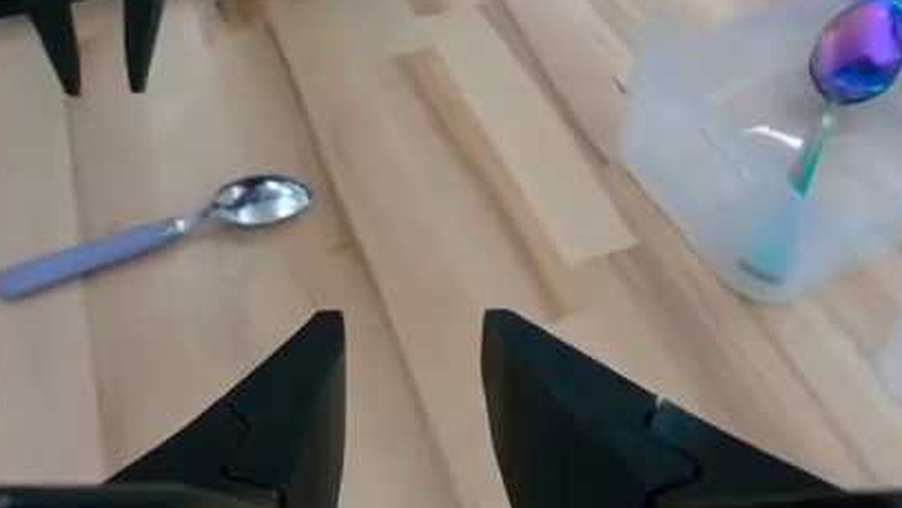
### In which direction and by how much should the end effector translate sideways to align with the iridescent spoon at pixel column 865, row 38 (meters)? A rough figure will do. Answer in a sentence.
The sideways correction needed to align the end effector with the iridescent spoon at pixel column 865, row 38 is 0.26 m to the right.

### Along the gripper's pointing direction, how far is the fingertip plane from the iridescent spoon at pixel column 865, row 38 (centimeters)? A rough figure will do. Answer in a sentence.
The approach depth from the fingertips to the iridescent spoon at pixel column 865, row 38 is about 30 cm.

